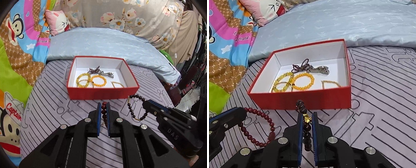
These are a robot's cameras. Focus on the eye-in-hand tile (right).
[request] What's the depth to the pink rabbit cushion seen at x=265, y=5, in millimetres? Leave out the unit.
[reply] 792
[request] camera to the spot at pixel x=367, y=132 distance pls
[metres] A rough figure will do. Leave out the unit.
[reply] 0.20
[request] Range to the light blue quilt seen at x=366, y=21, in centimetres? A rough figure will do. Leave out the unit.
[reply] 46
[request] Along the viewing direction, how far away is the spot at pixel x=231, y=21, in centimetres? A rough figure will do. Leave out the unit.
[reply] 60
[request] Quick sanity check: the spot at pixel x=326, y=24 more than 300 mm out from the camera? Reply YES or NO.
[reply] YES
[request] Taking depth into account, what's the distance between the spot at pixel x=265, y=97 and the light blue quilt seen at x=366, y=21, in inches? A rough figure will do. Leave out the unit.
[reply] 20
